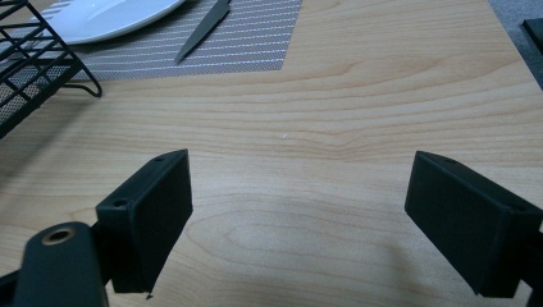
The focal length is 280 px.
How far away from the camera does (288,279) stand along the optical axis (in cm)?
11.2

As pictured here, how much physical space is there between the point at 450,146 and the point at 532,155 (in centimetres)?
3.1

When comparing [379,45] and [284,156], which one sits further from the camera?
[379,45]

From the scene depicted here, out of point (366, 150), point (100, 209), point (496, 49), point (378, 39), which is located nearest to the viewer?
point (100, 209)

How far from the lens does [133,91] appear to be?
228mm

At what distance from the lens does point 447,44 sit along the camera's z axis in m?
0.182

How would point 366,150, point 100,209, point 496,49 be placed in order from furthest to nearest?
point 496,49
point 366,150
point 100,209

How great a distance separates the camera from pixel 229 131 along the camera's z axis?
0.174 metres

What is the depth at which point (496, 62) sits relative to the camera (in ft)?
0.534

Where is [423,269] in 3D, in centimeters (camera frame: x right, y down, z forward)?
(5.7, 4.4, 10.4)

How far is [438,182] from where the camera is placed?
8.0cm

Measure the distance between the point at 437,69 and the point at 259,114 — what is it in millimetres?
112

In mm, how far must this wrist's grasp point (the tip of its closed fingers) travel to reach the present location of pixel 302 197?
27

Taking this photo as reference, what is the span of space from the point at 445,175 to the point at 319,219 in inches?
2.35

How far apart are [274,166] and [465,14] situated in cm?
18.1

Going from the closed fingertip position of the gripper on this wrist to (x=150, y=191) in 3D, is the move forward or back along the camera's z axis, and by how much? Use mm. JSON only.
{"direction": "back", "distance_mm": 43}

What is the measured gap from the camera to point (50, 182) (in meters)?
0.179

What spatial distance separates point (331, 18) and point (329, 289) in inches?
8.38

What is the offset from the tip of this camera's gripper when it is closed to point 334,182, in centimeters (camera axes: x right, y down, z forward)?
(2.2, 0.8, 2.3)

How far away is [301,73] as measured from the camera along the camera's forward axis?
195mm

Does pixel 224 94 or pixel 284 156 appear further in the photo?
pixel 224 94

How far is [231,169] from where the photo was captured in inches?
6.07

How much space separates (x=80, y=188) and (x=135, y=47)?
0.169 meters

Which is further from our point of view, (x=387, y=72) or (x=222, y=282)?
(x=387, y=72)

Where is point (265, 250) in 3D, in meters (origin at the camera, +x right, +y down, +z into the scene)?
(-0.002, 0.042, 0.121)

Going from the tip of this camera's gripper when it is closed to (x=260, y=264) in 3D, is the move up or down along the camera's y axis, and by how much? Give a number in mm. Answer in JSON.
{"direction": "down", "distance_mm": 41}

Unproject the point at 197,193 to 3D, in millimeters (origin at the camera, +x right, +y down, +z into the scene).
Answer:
(-39, 22, 148)
